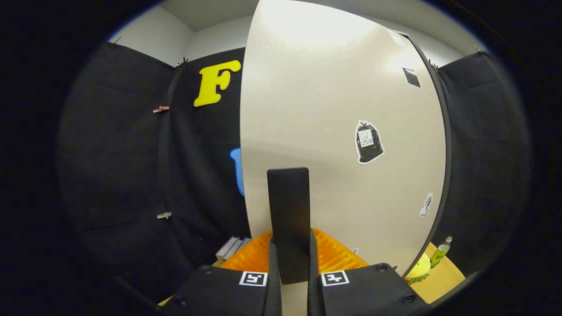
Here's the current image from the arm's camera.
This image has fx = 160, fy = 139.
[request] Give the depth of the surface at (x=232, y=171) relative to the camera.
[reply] 869 millimeters
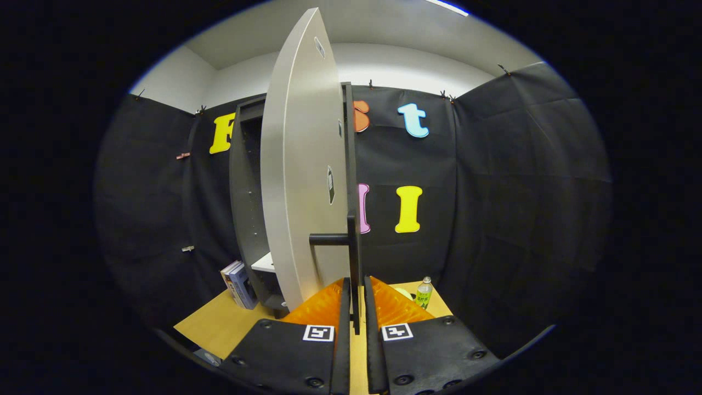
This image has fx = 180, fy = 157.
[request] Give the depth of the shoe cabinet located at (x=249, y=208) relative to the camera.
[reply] 525 millimeters
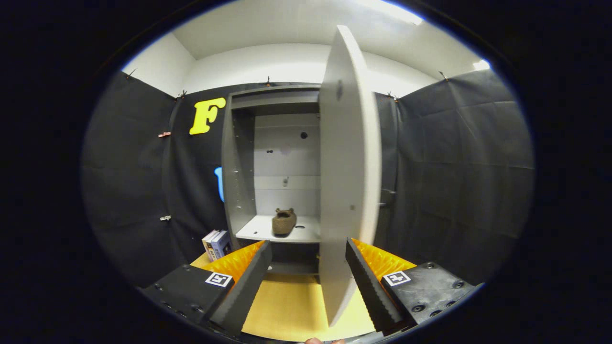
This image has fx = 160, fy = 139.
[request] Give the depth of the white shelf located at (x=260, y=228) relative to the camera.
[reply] 589 millimeters
